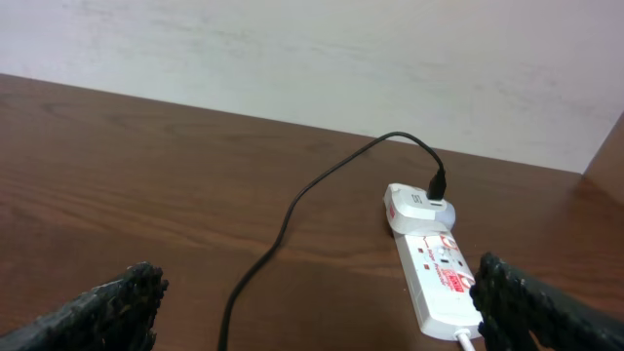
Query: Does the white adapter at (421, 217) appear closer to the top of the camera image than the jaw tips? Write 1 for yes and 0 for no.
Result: 1
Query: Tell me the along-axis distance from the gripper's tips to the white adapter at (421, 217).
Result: about 21.5 cm
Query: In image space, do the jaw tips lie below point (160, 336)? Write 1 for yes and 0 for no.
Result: 0
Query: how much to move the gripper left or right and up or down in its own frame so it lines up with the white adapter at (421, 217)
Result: right 11.8 cm / down 11.1 cm
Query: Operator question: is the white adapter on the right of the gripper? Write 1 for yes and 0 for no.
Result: 1
